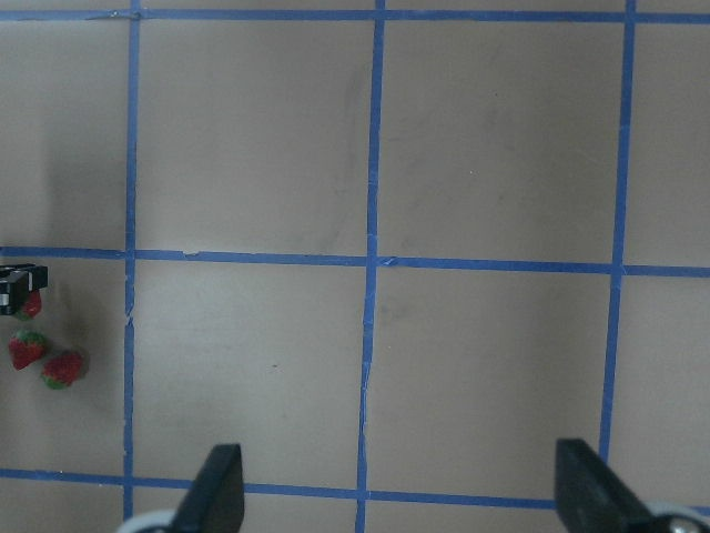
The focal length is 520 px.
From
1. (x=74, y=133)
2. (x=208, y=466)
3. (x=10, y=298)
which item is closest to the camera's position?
(x=208, y=466)

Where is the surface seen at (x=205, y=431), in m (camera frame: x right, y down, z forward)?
(-0.155, 0.168, 0.530)

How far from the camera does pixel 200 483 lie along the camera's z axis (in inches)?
4.83

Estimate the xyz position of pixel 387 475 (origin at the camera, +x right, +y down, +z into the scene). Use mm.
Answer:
(32, 211, 524)

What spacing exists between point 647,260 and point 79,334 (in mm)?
572

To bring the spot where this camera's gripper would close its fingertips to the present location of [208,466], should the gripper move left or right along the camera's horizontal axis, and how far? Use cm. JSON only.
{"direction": "left", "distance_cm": 5.0}

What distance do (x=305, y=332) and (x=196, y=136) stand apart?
0.732ft

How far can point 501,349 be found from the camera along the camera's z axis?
0.510 metres

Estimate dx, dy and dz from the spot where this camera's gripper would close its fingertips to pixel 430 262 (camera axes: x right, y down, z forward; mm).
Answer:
(61, -63, 347)

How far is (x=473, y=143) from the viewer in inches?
19.58

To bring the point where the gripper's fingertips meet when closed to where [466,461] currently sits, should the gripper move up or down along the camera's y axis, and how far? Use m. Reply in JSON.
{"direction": "down", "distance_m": 0.137}

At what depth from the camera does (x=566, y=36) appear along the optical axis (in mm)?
486

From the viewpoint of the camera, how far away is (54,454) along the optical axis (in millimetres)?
540

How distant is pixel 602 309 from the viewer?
502mm

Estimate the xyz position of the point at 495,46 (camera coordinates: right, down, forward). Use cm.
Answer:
(13.2, -21.2, 49.0)

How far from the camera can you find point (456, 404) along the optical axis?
1.691 ft

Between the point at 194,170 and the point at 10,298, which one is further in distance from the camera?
the point at 194,170

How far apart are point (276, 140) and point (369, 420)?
0.294m

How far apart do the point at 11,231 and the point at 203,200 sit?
20.4 cm

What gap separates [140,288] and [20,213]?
145mm

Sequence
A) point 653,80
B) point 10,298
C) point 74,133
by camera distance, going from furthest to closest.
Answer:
1. point 74,133
2. point 653,80
3. point 10,298

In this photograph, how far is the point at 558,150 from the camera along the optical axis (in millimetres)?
493

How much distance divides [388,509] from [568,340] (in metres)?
0.249

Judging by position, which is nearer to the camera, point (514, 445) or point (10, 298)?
point (10, 298)

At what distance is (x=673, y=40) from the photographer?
48.1 cm

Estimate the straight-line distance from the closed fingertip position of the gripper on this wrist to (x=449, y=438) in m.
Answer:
0.384

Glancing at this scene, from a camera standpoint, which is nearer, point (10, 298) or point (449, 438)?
point (10, 298)
